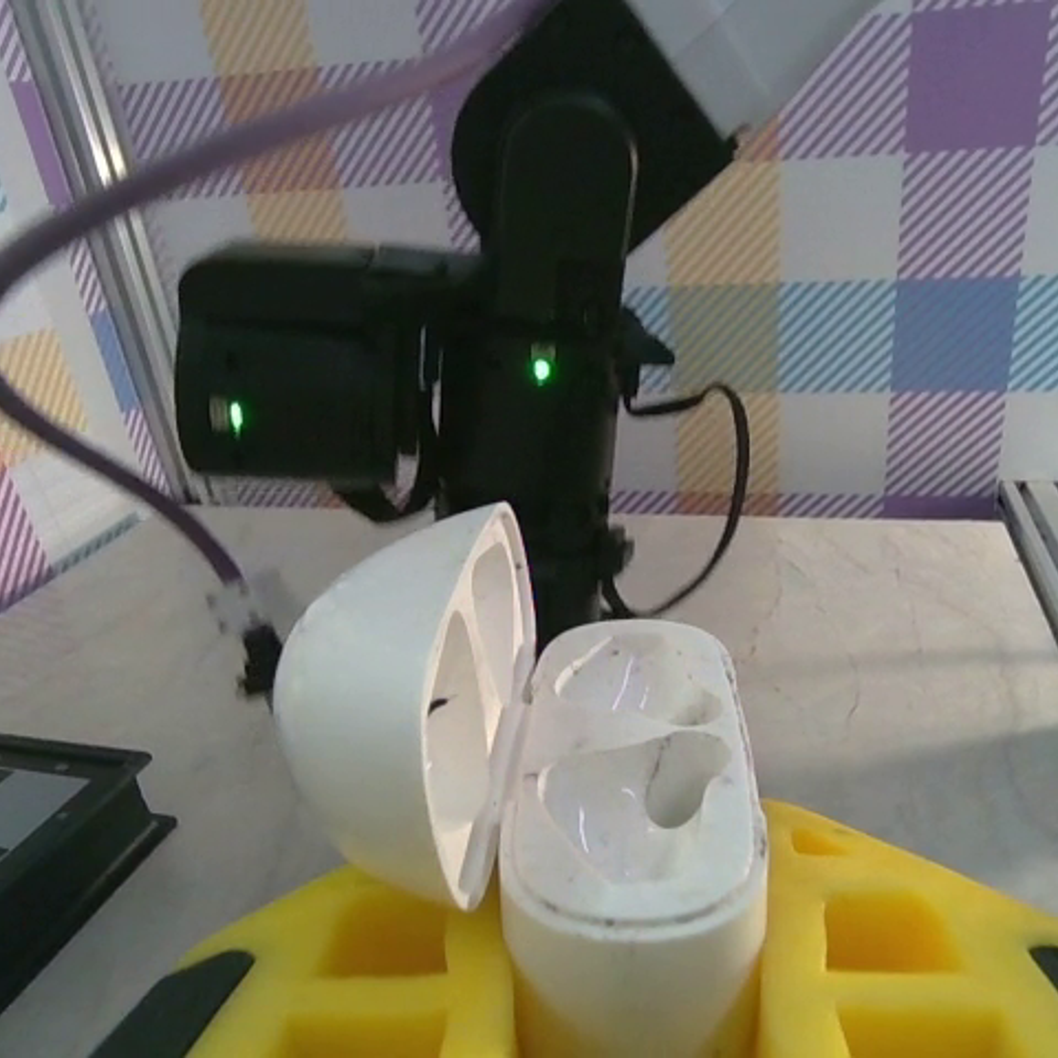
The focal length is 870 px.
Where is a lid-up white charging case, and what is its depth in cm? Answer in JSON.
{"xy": [627, 827], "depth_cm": 6.5}
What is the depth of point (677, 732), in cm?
7.4
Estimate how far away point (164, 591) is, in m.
0.624
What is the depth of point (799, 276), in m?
0.660
